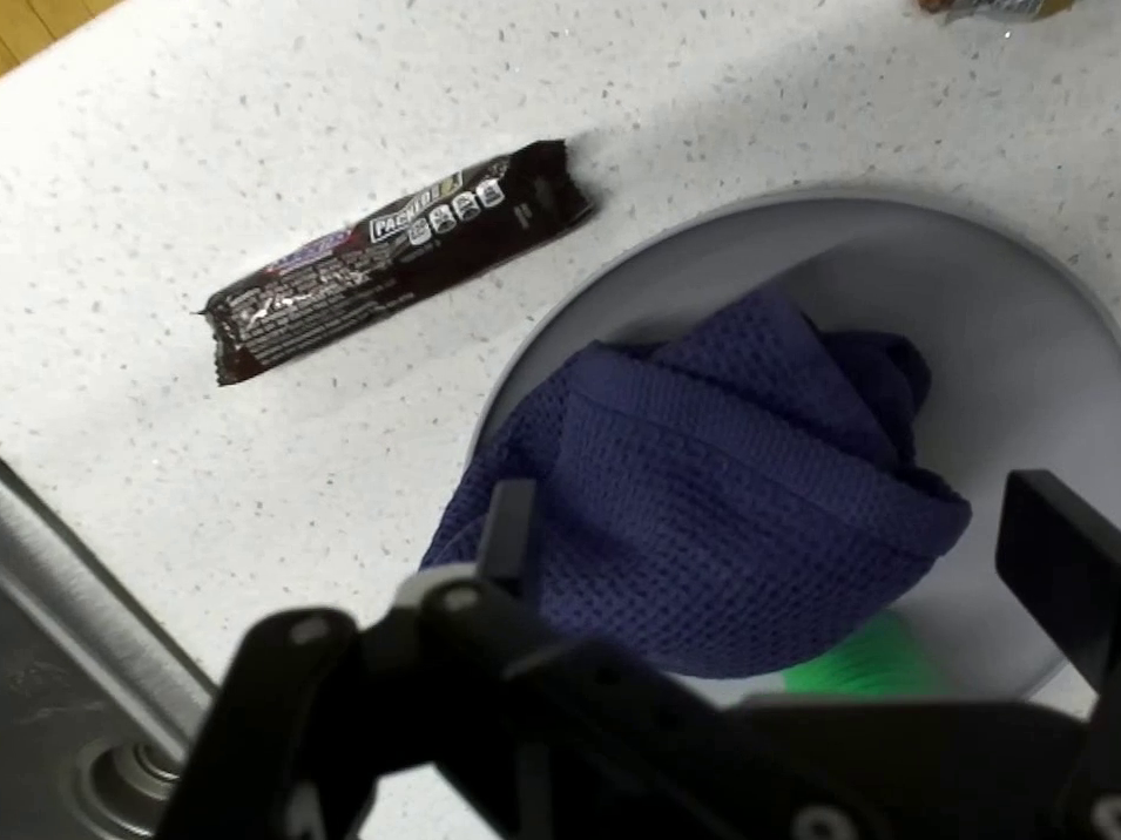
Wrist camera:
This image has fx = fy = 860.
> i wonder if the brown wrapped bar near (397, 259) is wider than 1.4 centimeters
yes
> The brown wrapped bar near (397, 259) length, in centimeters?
about 13.1 centimeters
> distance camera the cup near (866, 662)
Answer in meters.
about 0.342 meters
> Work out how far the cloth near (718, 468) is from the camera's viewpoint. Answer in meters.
about 0.254 meters
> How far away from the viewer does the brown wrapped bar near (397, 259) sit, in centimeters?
about 27.0 centimeters
